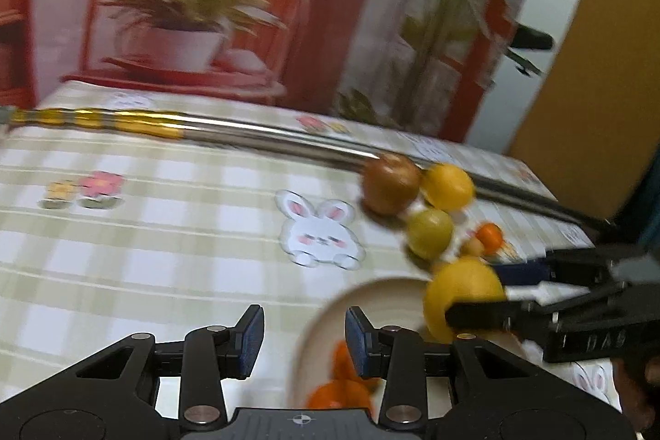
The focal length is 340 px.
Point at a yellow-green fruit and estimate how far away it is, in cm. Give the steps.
Pixel: (429, 229)
Opposite edges: (430, 208), (430, 259)
Apparent size = 259 - 208 = 51 px
Actual size: about 4.7 cm
Distance = focal length * actual size / apparent size = 340 * 4.7 / 51 = 31.3 cm
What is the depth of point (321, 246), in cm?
29.4
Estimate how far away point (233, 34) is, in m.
0.557
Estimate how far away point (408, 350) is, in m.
0.090
